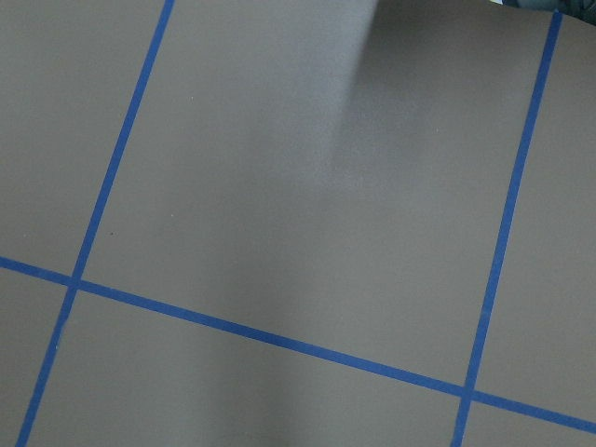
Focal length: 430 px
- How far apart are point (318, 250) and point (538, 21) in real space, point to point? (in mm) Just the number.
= 339
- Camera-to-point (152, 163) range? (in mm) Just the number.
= 442
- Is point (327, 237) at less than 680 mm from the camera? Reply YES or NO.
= YES
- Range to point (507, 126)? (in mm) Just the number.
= 444
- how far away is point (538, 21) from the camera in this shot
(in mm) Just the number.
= 455
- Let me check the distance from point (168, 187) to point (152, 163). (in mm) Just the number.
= 31
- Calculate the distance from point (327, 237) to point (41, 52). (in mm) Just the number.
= 362
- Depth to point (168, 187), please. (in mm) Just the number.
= 440
